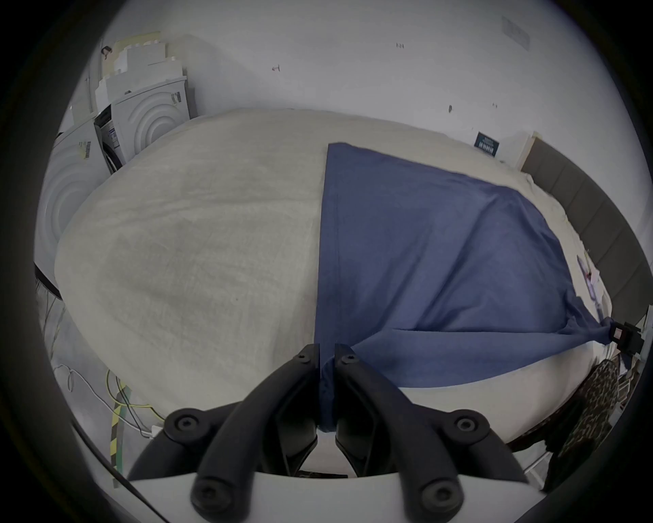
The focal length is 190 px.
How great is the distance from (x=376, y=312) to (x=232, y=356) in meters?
0.13

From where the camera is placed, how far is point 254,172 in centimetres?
30.0

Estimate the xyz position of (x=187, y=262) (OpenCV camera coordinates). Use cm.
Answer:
(-15.7, 0.0, 17.9)

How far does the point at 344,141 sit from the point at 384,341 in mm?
451

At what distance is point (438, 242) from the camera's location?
0.22 m

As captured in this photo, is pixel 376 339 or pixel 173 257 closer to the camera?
pixel 376 339

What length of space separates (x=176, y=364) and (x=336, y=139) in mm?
525

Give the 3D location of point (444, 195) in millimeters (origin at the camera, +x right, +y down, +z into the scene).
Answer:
(215, -122, 298)

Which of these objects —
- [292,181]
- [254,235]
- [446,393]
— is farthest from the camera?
[292,181]

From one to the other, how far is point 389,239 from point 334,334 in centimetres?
12.7

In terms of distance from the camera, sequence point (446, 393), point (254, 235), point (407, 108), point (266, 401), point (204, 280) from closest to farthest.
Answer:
point (266, 401) < point (446, 393) < point (204, 280) < point (254, 235) < point (407, 108)

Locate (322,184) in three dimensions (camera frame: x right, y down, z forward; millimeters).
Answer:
(-8, -121, 282)

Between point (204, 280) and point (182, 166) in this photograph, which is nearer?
point (204, 280)

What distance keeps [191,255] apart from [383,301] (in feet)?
0.69

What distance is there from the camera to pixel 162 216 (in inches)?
8.79

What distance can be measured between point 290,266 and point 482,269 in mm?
240

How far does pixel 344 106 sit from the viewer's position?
2.718 ft

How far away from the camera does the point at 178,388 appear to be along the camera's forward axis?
105mm

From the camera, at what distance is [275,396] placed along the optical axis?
0.06 metres

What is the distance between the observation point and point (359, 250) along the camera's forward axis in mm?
201

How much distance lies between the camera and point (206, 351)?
13.0 centimetres

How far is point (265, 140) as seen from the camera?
404mm
